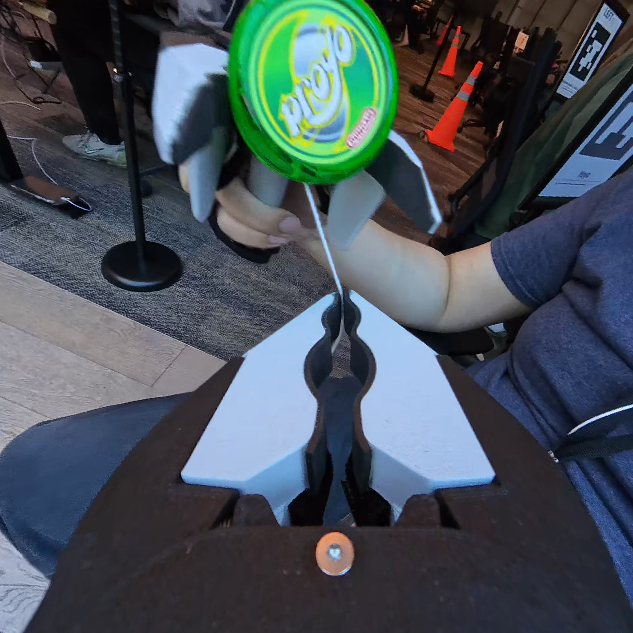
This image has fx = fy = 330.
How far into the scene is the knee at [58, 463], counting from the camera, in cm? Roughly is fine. 33
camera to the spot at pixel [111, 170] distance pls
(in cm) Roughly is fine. 157
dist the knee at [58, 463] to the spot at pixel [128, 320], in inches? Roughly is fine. 33
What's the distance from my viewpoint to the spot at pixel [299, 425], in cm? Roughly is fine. 8
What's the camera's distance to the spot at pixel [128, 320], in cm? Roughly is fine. 108
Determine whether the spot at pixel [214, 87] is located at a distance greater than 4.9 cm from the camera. yep
